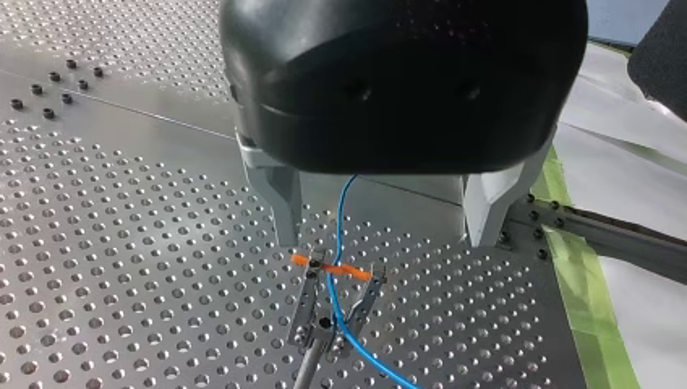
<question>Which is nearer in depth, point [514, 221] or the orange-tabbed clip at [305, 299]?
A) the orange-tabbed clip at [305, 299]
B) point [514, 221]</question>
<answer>A) the orange-tabbed clip at [305, 299]</answer>
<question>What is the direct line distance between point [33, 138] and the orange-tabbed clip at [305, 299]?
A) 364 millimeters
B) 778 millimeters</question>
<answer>A) 364 millimeters</answer>
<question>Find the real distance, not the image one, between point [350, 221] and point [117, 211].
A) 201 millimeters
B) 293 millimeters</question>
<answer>A) 201 millimeters</answer>
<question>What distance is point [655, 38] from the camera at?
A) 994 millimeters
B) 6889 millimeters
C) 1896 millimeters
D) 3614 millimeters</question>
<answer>A) 994 millimeters</answer>
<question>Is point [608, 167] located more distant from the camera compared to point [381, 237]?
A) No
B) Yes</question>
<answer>B) Yes</answer>
